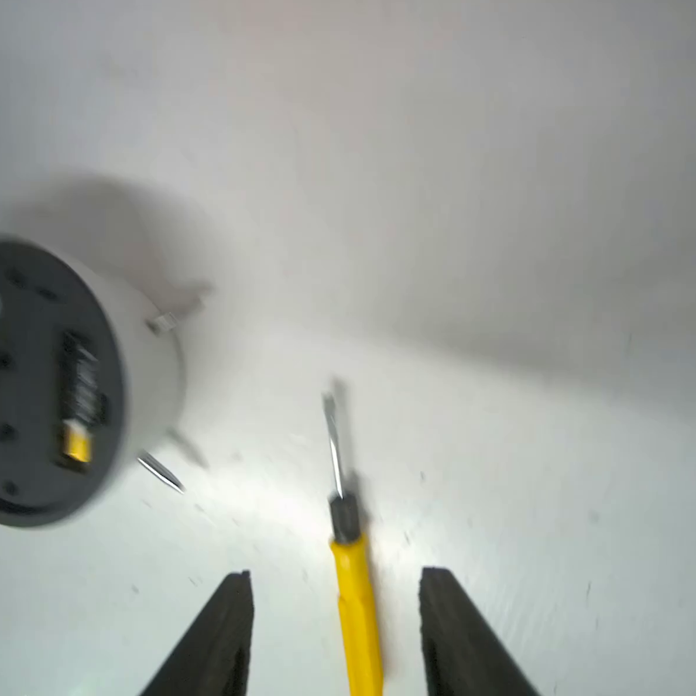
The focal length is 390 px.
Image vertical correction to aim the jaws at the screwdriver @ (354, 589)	down
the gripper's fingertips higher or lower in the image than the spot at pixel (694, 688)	higher
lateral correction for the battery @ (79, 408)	left: 10.3 centimetres
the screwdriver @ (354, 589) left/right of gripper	right
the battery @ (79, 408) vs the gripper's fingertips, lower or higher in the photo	higher
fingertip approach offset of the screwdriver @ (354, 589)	5.9 centimetres
